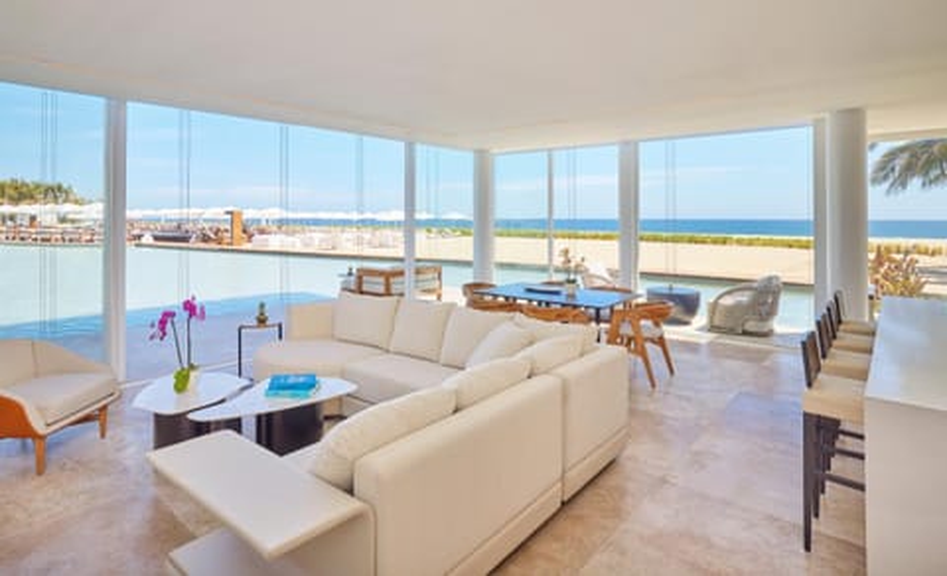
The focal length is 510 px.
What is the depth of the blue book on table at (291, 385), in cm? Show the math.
Edge pixels: (267, 385), (318, 385)
True span: about 30.0 cm
Span in pixels = 318 - 267 = 51 px
Depth = focal length * true span / span in pixels = 510 * 30.0 / 51 = 300.0 cm
